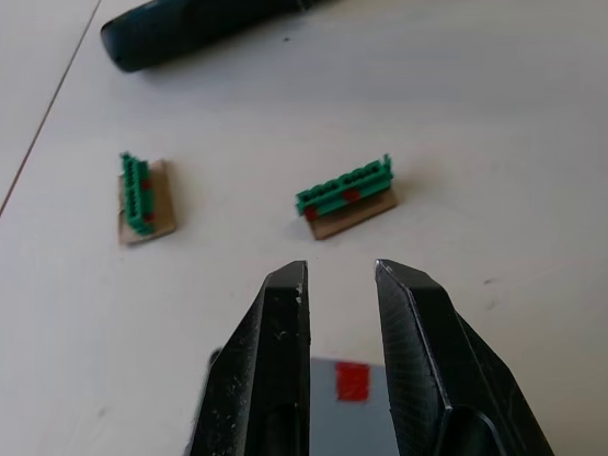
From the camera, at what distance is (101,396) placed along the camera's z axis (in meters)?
0.186

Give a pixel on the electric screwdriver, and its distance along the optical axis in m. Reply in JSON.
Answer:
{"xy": [211, 18], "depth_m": 0.287}

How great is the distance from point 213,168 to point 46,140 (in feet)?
0.419

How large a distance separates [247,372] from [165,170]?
8.16 inches

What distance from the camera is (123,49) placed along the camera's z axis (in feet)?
0.914

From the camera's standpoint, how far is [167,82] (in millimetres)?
296

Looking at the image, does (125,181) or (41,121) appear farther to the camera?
(41,121)

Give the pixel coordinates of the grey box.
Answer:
[347,436]

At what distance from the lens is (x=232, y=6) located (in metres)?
0.288

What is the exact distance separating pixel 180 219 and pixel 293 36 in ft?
0.504

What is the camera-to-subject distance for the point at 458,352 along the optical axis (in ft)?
0.216

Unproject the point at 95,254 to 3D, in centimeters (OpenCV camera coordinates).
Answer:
(-11.1, 1.4, 22.8)

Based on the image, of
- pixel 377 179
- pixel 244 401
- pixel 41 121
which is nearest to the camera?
pixel 244 401

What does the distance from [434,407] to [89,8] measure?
0.419 metres

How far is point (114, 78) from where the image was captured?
308mm

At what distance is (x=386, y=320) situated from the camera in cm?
9.3

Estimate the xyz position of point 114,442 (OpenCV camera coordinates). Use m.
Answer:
(-0.079, 0.089, 0.175)

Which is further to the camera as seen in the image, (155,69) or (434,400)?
(155,69)

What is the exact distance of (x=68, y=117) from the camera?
11.56 inches
